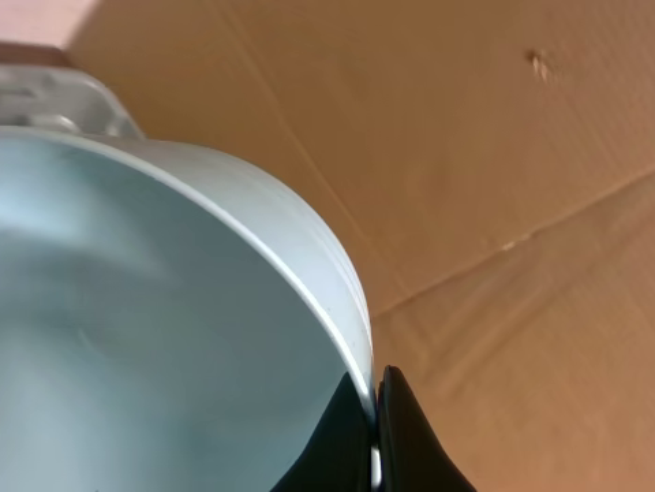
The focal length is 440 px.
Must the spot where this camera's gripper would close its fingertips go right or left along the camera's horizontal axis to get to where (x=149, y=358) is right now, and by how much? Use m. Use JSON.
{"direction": "left", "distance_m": 0.063}

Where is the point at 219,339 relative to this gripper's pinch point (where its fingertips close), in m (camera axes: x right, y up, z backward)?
(-0.040, 0.006, -0.042)

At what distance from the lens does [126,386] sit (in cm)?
14.1

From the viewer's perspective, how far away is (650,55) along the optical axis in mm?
281

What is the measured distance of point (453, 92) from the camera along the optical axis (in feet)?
1.111

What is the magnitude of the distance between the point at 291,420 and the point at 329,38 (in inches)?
12.74

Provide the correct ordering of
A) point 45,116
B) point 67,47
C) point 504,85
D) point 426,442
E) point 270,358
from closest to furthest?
point 426,442, point 270,358, point 504,85, point 45,116, point 67,47

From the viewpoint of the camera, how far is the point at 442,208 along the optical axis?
37.0 centimetres

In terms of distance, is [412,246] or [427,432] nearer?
[427,432]

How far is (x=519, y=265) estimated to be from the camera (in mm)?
358

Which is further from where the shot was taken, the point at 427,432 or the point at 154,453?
the point at 154,453

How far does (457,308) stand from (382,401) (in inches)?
13.14

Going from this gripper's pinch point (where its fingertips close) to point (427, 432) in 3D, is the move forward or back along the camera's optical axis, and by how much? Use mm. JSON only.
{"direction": "back", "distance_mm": 28}

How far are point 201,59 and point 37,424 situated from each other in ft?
1.214

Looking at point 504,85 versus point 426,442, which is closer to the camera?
point 426,442

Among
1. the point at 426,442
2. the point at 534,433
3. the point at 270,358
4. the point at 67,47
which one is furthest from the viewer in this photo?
the point at 67,47

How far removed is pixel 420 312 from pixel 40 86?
0.351 metres

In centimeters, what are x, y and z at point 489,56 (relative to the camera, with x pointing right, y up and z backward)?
(12.1, 14.2, -32.1)

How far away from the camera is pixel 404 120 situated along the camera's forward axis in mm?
361

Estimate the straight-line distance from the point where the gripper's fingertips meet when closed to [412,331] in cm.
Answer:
33.4

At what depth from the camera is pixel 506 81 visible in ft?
1.053

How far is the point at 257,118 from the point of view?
41.5 centimetres

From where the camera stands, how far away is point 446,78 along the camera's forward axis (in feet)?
1.108

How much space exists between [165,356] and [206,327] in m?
0.018

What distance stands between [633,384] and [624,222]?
142 millimetres

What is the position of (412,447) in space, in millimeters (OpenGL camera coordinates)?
(12, -29, -62)

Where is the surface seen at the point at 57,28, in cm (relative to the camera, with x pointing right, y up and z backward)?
(-26.8, 21.8, -46.1)
